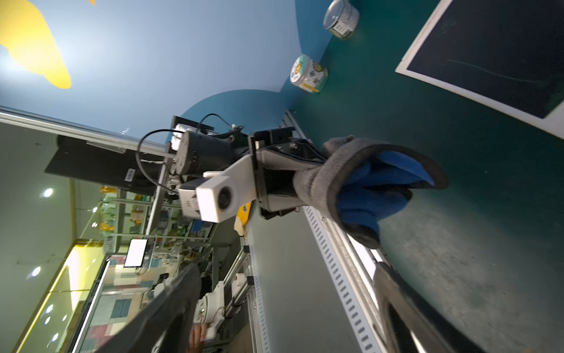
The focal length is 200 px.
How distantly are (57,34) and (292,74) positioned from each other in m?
0.61

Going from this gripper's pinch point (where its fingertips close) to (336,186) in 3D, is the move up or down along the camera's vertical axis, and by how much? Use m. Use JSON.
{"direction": "up", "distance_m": 0.037}

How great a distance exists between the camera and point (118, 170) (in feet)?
2.43

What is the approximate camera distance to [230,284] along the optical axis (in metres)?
0.90

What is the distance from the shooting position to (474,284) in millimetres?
244

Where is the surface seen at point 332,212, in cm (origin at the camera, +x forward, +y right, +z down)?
(14.8, 3.8, 3.3)

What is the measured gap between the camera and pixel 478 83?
28.0cm

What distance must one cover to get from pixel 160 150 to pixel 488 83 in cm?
83.3

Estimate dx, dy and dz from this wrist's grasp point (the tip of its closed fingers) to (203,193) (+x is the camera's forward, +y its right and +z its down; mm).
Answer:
(72, -68, -29)

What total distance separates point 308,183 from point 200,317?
101.0 cm

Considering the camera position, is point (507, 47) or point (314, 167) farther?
point (507, 47)

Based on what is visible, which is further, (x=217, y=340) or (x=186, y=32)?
(x=217, y=340)

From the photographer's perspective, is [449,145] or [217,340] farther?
[217,340]

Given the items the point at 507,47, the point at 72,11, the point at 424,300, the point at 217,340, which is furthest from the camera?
the point at 217,340

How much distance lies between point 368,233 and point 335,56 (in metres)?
0.56

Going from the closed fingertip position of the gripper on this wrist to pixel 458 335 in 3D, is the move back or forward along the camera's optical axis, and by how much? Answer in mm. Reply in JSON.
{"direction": "back", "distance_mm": 37}

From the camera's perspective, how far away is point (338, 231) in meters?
0.45

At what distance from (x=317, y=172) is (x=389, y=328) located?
103 millimetres

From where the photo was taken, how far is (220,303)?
2.928 ft

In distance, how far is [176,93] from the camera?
2.091 ft

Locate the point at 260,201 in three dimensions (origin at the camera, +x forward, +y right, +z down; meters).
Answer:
(0.230, -0.025, 0.038)

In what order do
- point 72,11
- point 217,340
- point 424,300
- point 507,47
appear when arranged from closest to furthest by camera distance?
point 424,300
point 507,47
point 72,11
point 217,340

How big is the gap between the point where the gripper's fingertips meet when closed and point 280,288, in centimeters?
57.3

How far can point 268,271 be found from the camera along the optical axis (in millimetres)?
668

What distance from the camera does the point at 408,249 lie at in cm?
31.5

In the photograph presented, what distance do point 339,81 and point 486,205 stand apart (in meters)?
0.42

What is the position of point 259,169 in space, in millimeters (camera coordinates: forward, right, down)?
(219, -25, 4)
